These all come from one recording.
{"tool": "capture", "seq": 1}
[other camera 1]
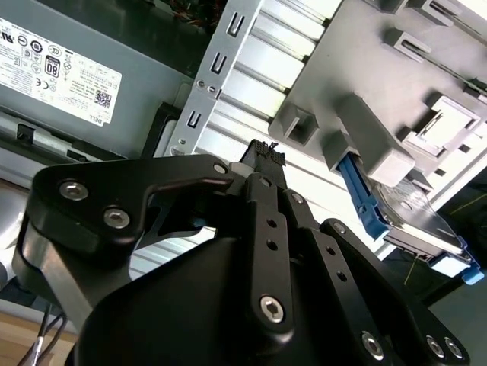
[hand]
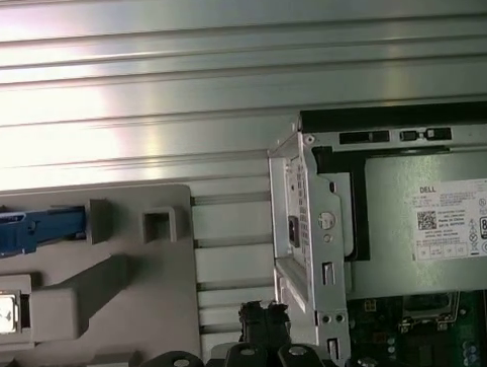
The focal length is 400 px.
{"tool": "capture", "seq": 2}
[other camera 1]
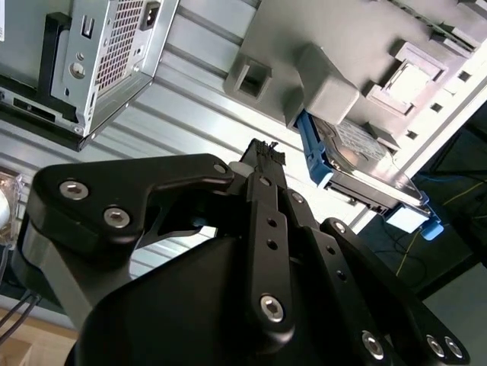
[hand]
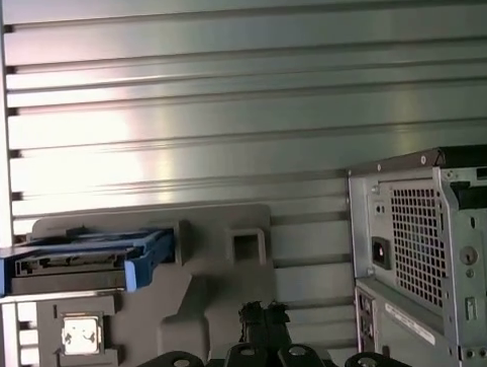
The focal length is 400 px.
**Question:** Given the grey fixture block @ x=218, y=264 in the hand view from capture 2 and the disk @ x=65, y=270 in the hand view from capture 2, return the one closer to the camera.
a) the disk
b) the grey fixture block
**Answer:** a) the disk

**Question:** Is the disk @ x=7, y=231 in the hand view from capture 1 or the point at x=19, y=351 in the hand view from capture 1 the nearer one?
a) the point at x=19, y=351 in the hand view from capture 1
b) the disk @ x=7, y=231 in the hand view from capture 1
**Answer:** b) the disk @ x=7, y=231 in the hand view from capture 1

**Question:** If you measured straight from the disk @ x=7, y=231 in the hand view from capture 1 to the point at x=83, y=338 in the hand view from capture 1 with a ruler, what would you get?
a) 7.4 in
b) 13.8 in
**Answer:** a) 7.4 in

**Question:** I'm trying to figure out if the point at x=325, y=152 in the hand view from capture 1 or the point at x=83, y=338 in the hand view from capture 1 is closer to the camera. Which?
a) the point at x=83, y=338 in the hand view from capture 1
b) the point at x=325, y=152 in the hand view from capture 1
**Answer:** b) the point at x=325, y=152 in the hand view from capture 1

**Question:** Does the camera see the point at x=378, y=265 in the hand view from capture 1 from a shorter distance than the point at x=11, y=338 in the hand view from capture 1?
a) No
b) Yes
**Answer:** b) Yes

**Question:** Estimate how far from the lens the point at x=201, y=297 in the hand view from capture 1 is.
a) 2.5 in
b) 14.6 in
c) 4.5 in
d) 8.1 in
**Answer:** b) 14.6 in

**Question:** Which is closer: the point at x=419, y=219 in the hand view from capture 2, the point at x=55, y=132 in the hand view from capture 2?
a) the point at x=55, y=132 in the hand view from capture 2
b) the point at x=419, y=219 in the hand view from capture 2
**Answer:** b) the point at x=419, y=219 in the hand view from capture 2

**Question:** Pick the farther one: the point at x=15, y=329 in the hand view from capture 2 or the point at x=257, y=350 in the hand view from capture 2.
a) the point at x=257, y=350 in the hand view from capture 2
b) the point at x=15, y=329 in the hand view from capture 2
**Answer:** b) the point at x=15, y=329 in the hand view from capture 2

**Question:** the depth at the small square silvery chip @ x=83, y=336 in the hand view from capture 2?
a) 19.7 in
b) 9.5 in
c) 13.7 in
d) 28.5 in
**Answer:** c) 13.7 in

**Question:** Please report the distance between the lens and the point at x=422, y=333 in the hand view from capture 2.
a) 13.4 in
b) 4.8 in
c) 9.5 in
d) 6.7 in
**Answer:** c) 9.5 in

